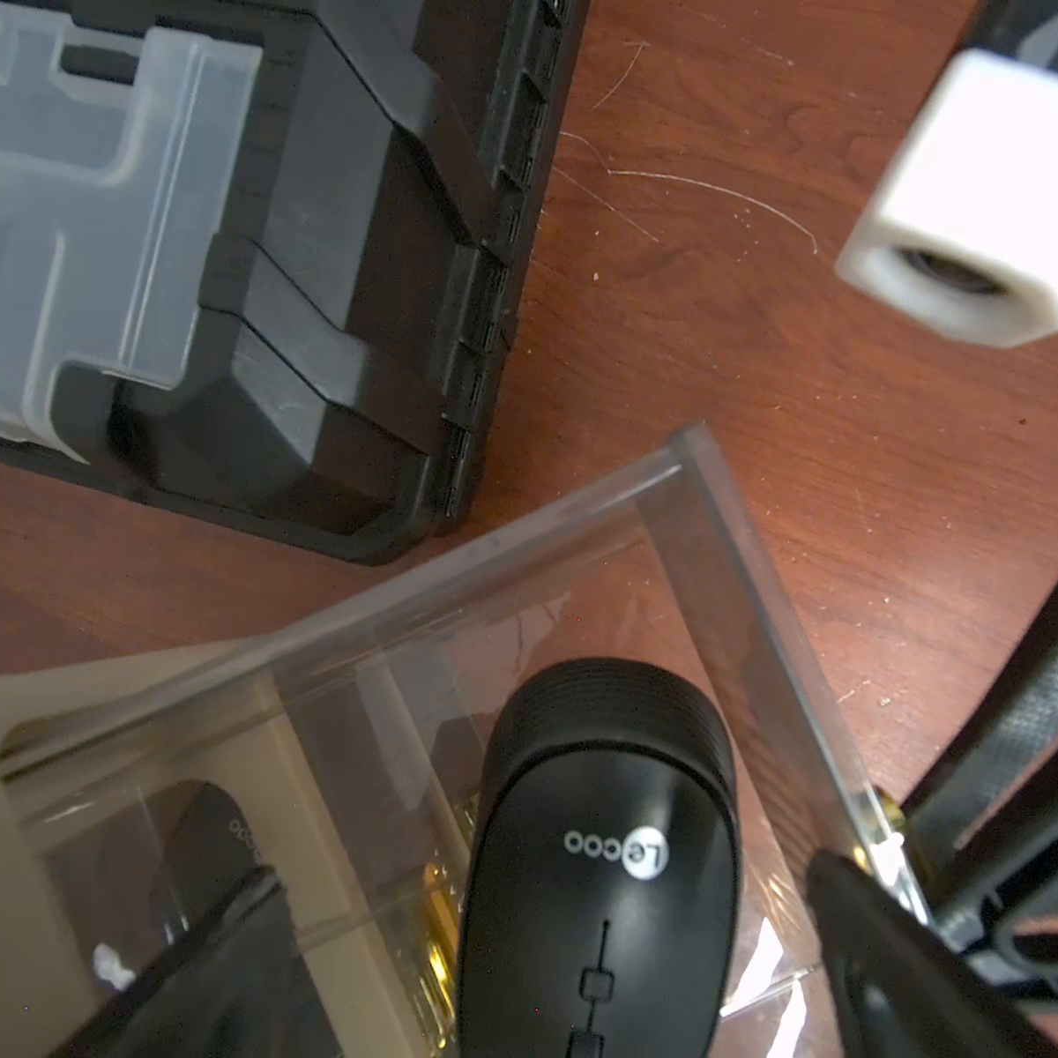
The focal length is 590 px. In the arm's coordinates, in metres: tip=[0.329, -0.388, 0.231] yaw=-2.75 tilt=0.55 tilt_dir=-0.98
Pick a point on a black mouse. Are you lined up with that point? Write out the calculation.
Black mouse: pixel (650, 942)
Spot straight below the gripper: (607, 678)
Error right in the image ≈ 0.015 m
Error up in the image ≈ -0.020 m
Image right, in the arm's axes = (cos(yaw), sin(yaw)) = (cos(-2.75), sin(-2.75)) = (-0.924, -0.382)
Image up, in the arm's axes = (-sin(yaw), cos(yaw)) = (0.382, -0.924)
Move = error right × image right + error up × image up = 0.015 × (-0.924, -0.382) + (-0.020) × (0.382, -0.924) = (-0.022, 0.013) m
Target = tip + move = (0.329, -0.388) + (-0.022, 0.013) = (0.307, -0.375) m
Length of the move = √((-0.022)² + 0.013²) = 0.026 m
Lined up (within 0.02 m)? 0.026 ≥ 0.02, so no
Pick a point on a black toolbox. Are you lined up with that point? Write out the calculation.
Black toolbox: pixel (315, 435)
Spot straight below the gripper: (607, 678)
Error right in the image ≈ -0.069 m
Error up in the image ≈ 0.082 m
Image right, in the arm's axes = (cos(yaw), sin(yaw)) = (cos(-2.75), sin(-2.75)) = (-0.924, -0.382)
Image up, in the arm's axes = (-sin(yaw), cos(yaw)) = (0.382, -0.924)
Move = error right × image right + error up × image up = -0.069 × (-0.924, -0.382) + 0.082 × (0.382, -0.924) = (0.095, -0.049) m
Target = tip + move = (0.329, -0.388) + (0.095, -0.049) = (0.424, -0.437) m
Length of the move = √(0.095² + (-0.049)²) = 0.107 m
Lined up (within 0.02 m)? 0.107 ≥ 0.02, so no
